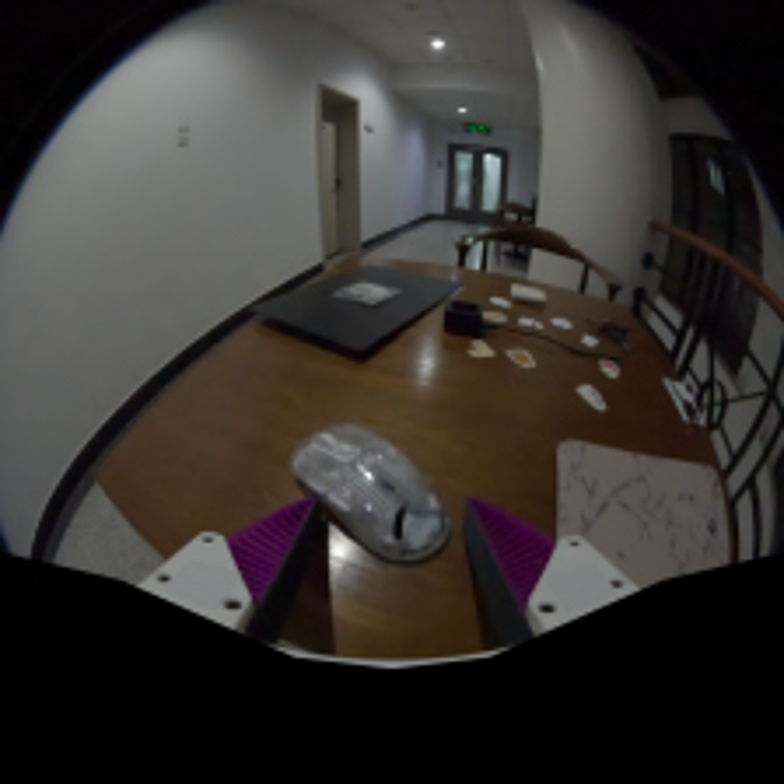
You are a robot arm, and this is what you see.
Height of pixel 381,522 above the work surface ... 2.1 cm.
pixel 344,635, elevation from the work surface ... 0.0 cm.
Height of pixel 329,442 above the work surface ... 2.9 cm.
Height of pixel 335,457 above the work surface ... 2.8 cm.
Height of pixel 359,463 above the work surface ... 3.0 cm.
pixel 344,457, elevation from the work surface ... 2.9 cm.
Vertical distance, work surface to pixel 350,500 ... 2.4 cm.
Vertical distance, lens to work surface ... 19.6 cm.
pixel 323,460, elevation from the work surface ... 2.4 cm.
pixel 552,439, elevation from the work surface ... 0.0 cm.
